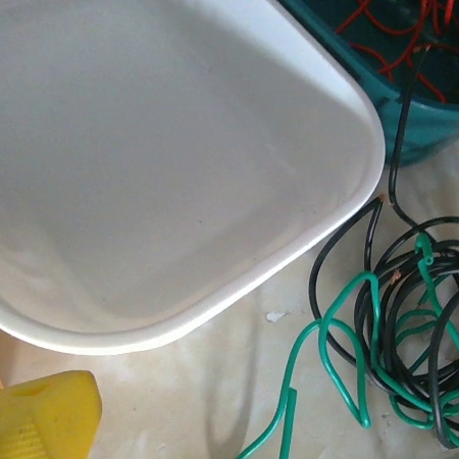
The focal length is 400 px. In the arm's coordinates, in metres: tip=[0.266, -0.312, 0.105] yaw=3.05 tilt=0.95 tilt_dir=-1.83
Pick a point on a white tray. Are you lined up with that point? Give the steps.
White tray: pixel (164, 148)
Going straight down, the gripper lands at: (241, 421)
Gap right in the picture: about -0.050 m
Gap up in the picture: about 0.134 m
Picture right, in the arm's axes = (cos(yaw), sin(yaw)) = (cos(3.05), sin(3.05)) = (-0.996, 0.091)
Picture up, in the arm's axes = (-sin(yaw), cos(yaw)) = (-0.091, -0.996)
Move = gap right * picture right + gap up * picture up = -0.050 * (-0.996, 0.091) + 0.134 * (-0.091, -0.996) = (0.038, -0.138) m
Goal = tip + move = (0.266, -0.312) + (0.038, -0.138) = (0.304, -0.450) m
Length of the move = sqrt(0.038^2 + (-0.138)^2) = 0.143 m
Lined up (within 0.02 m)? 0.143 >= 0.02, so no
